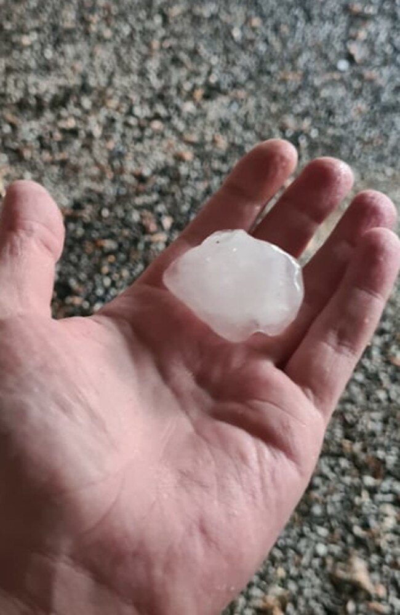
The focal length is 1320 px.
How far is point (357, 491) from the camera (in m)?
0.47
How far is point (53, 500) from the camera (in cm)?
37.6
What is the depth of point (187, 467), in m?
0.39
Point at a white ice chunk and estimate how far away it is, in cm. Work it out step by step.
Position in the image: (238, 285)
Opposite edges: (168, 267), (302, 299)
Span in pixels = sqrt((302 - 168)^2 + (299 - 267)^2) = 138 px
True span: about 4.5 cm
Depth = focal length * true span / span in pixels = 1320 * 4.5 / 138 = 43.0 cm
